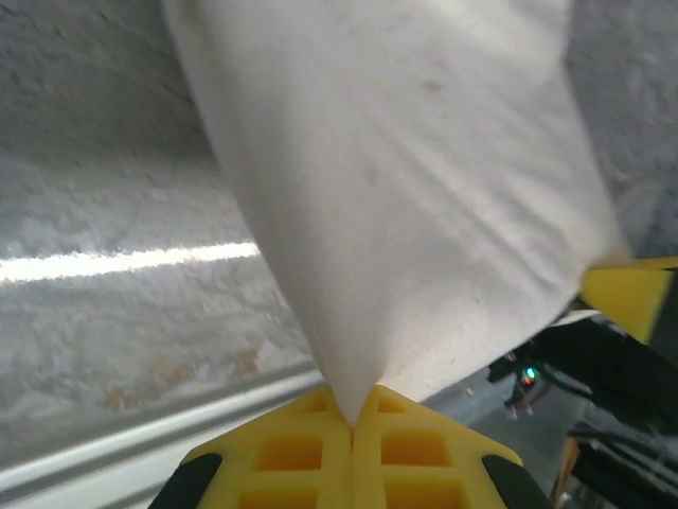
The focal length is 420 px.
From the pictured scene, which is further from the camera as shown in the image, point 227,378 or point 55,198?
point 227,378

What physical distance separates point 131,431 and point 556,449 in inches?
26.97

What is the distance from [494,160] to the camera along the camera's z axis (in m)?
0.22

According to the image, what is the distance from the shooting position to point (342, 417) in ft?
0.25

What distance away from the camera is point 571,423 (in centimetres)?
65.8

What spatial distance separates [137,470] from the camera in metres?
0.19

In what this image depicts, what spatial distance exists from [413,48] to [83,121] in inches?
5.51

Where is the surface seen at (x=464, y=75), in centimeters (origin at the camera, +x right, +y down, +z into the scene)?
(6.1, -9.1, 21.1)

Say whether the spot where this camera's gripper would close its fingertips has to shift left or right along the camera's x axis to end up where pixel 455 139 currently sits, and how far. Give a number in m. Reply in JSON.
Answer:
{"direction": "right", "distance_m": 0.053}

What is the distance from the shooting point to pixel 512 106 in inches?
9.25

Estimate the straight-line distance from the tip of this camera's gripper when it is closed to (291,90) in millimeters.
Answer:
110

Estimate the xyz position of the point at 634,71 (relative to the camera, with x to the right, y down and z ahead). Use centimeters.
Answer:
(26.2, -16.6, 37.1)

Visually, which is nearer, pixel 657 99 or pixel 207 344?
pixel 207 344

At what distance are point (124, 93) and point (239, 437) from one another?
12.2 cm

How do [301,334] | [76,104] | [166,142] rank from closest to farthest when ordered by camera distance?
[76,104], [166,142], [301,334]

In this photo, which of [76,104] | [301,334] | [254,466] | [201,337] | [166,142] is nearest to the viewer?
[254,466]

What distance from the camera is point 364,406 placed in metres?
0.08

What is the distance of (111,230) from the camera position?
14.9 cm

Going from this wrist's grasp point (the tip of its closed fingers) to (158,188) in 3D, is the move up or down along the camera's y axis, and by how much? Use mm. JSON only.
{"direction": "up", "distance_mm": 60}

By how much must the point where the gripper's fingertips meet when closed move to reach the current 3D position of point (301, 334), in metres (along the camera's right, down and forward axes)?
(-0.025, 0.008, 0.134)

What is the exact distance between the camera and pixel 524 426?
52.2cm

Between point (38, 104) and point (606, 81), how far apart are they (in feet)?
1.30

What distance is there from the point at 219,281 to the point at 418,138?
111 mm

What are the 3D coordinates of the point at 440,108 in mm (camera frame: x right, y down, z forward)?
(46, -71, 201)

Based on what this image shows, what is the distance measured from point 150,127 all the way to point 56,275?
61 mm

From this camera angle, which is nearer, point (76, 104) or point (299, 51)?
point (76, 104)

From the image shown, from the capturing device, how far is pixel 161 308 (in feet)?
0.56
